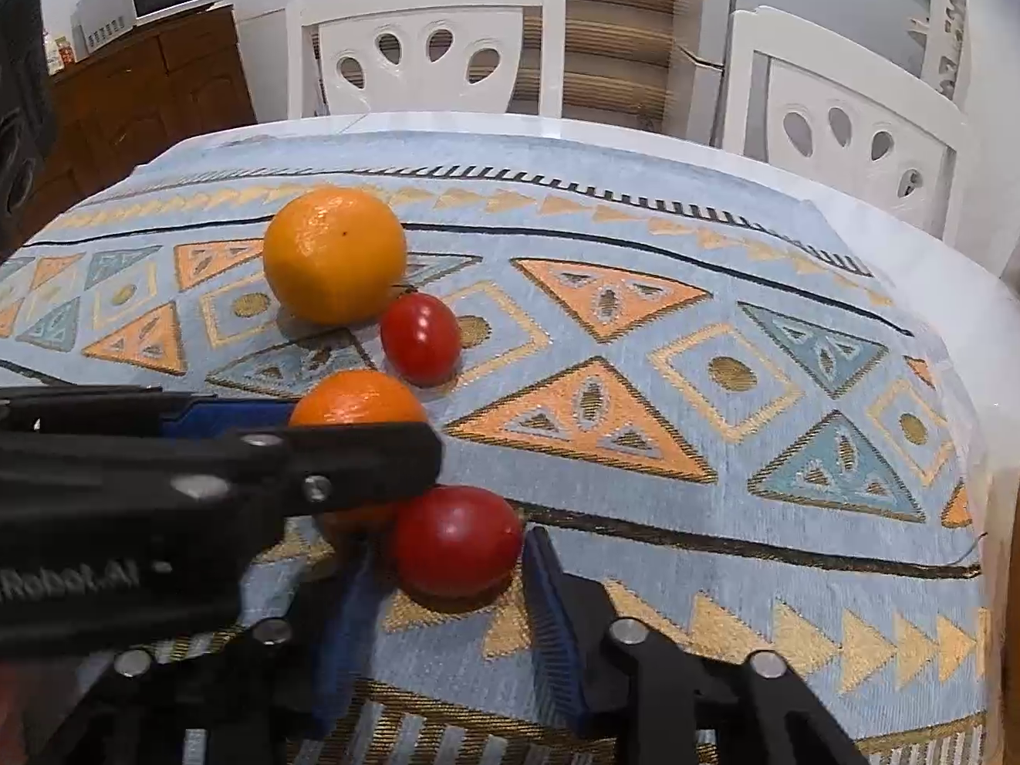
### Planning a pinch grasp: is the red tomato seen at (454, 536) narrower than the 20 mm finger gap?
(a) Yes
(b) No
b

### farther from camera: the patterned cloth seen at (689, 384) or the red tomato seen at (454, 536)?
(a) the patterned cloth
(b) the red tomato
a

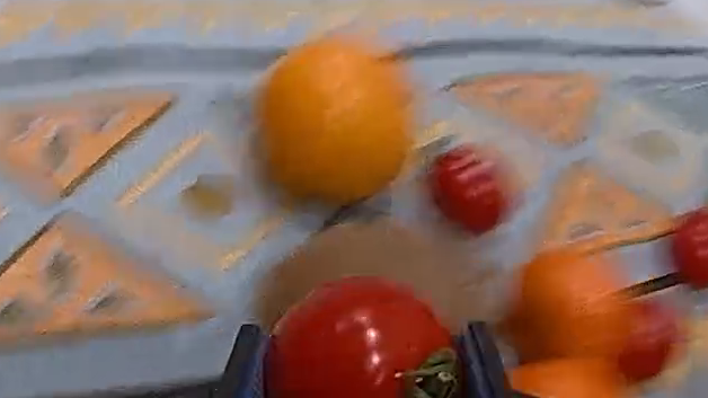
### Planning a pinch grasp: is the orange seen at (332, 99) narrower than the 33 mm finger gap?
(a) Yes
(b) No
b

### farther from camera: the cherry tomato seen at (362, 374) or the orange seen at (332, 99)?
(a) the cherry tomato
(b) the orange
b

